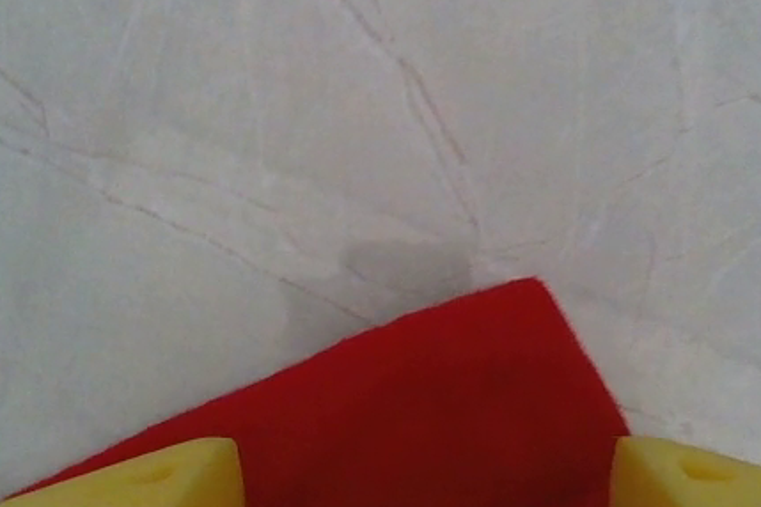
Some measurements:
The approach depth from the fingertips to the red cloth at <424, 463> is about 1 cm.
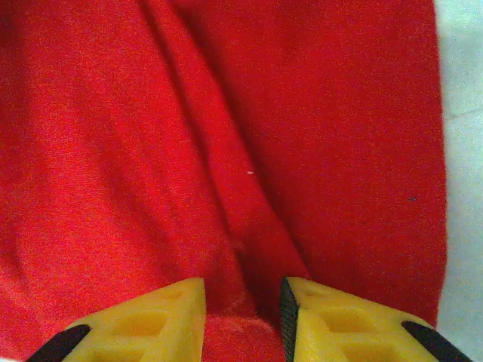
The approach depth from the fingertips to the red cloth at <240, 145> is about 2 cm.
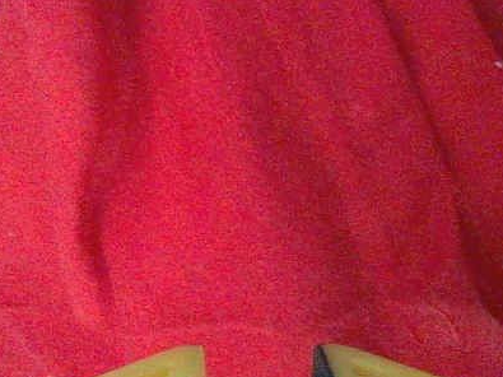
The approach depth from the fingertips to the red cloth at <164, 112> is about 7 cm.
